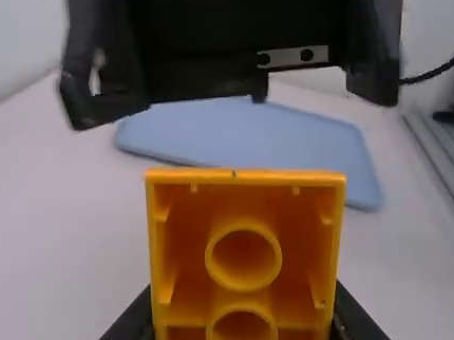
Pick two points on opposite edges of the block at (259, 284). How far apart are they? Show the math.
Real size ≈ 3.2 cm
Opposite edges: (151, 284), (336, 284)
Size in the image = 336 − 151 = 185 px
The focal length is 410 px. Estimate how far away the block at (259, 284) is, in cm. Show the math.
Distance = focal length × real size ÷ size in the image = 410 × 3.2 ÷ 185 = 7.1 cm
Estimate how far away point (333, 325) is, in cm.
7.1
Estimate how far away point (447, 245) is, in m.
0.519
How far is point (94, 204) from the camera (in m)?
0.447
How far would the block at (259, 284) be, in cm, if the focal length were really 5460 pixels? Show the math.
Distance = focal length × real size ÷ size in the image = 5460 × 3.2 ÷ 185 = 94.4 cm
